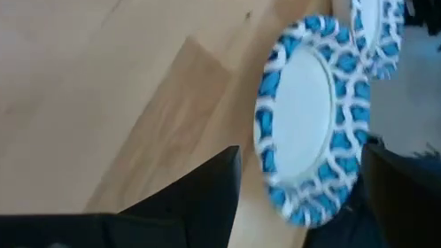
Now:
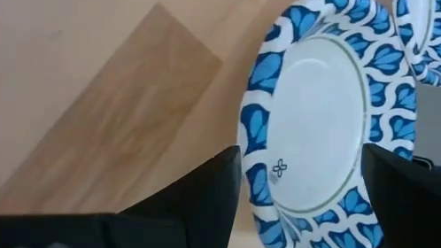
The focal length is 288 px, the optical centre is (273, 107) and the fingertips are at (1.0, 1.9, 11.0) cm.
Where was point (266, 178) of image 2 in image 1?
[273, 156]
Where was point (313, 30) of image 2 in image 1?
[297, 48]
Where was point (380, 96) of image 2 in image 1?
[342, 90]
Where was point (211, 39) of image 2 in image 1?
[224, 58]
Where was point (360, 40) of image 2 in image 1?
[328, 50]
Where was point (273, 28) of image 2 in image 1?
[272, 53]
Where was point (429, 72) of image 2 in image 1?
[378, 70]
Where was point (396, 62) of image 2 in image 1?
[354, 63]
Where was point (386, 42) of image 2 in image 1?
[346, 49]
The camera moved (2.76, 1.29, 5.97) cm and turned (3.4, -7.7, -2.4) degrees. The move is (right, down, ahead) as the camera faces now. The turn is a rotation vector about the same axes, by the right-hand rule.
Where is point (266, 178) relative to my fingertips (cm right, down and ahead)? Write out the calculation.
In image 1: (273, 156)
Lens distortion: small
With the camera's turn undone = (273, 156) rotated by (-3.4, 7.7, 2.4) degrees = (310, 175)
Parallax in x = 310 - 266 = 44 px
Pixels from centre = 310 - 273 = 37 px
Depth = (focal length * move right - pixels from centre * move ahead) / parallax = (288 * 2.76 - 37 * 5.97) / 44 = (794.88 - 220.89) / 44 = 573.99 / 44 = 13.0 cm
Right of the camera = (x - centre x) * depth / focal length = (266 - 273) * 13.0 / 288 = -0.3 cm
Down from the camera = (y - centre y) * depth / focal length = (178 - 107) * 13.0 / 288 = 3.2 cm
From the fingertips = (right, down, depth) - fingertips = (-0.3, 3.2, 13.0) - (1.0, 1.9, 11.0) = (-1.3, 1.3, 2.0) cm
Between the fingers? no
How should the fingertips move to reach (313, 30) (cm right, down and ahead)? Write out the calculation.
In image 1: (297, 48)
Lens distortion: small
With the camera's turn undone = (297, 48) rotated by (-3.4, 7.7, 2.4) degrees = (338, 66)
Parallax in y = 66 - 30 = 36 px
Pixels from centre = 66 - 107 = -41 px
Depth = (focal length * move down - pixels from centre * move ahead) / parallax = (288 * 1.29 - (-41) * 5.97) / 36 = (371.52 - (-244.77)) / 36 = 616.29 / 36 = 17.1 cm
Right of the camera = (x - centre x) * depth / focal length = (313 - 273) * 17.1 / 288 = 2.4 cm
Down from the camera = (y - centre y) * depth / focal length = (30 - 107) * 17.1 / 288 = -4.6 cm
From the fingertips = (right, down, depth) - fingertips = (2.4, -4.6, 17.1) - (1.0, 1.9, 11.0) = (1.4, -6.5, 6.1) cm
Between the fingers? no
